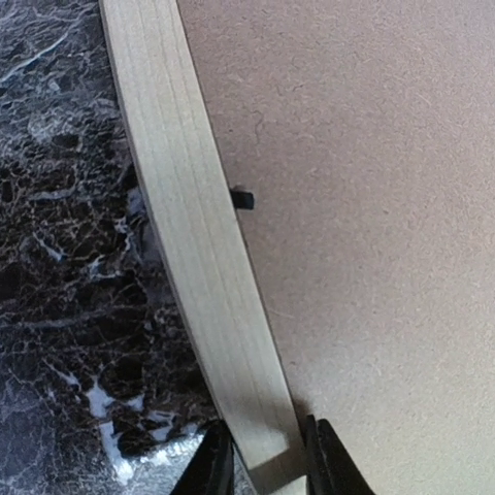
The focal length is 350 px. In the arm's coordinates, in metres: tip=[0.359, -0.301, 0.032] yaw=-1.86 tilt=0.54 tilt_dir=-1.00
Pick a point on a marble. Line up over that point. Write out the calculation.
Marble: pixel (74, 392)
Spot straight below the gripper: (269, 436)
Offset right in the picture ≈ -0.055 m
Offset up in the picture ≈ 0.012 m
Picture right, in the arm's axes = (cos(yaw), sin(yaw)) = (cos(-1.86), sin(-1.86)) = (-0.285, -0.958)
Picture up, in the arm's axes = (-sin(yaw), cos(yaw)) = (0.958, -0.285)
Move = offset right × picture right + offset up × picture up = -0.055 × (-0.285, -0.958) + 0.012 × (0.958, -0.285) = (0.027, 0.049) m
Goal = tip + move = (0.359, -0.301) + (0.027, 0.049) = (0.386, -0.252) m
Length of the move = √(0.027² + 0.049²) = 0.056 m
Lined up to begin with (within 0.02 m)? 0.056 ≥ 0.02, so no
